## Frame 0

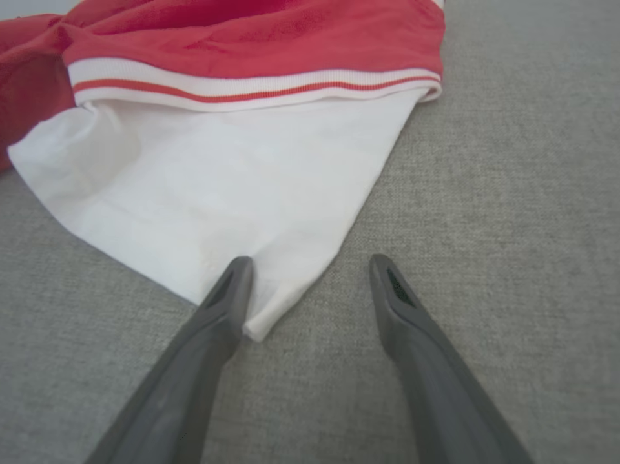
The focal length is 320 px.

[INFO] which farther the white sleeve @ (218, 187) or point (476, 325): the white sleeve @ (218, 187)
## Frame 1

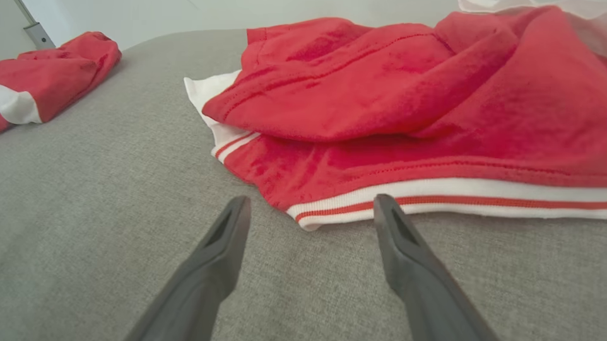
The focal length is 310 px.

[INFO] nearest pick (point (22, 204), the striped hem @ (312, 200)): the striped hem @ (312, 200)
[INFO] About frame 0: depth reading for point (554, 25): 0.169 m
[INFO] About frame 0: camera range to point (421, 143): 0.126 m
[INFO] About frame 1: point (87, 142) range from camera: 0.278 m
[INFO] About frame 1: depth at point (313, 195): 0.149 m
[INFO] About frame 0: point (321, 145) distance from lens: 0.132 m
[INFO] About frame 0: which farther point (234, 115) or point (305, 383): point (234, 115)
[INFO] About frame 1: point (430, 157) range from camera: 0.138 m
